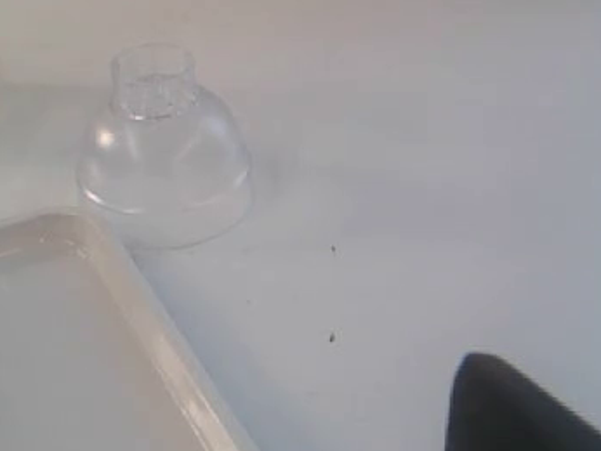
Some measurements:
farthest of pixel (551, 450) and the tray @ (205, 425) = tray @ (205, 425)
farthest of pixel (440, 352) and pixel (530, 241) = pixel (530, 241)
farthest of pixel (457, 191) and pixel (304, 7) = pixel (304, 7)
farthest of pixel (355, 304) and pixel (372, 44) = pixel (372, 44)
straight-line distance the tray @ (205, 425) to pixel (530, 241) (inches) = 7
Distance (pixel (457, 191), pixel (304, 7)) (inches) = 10
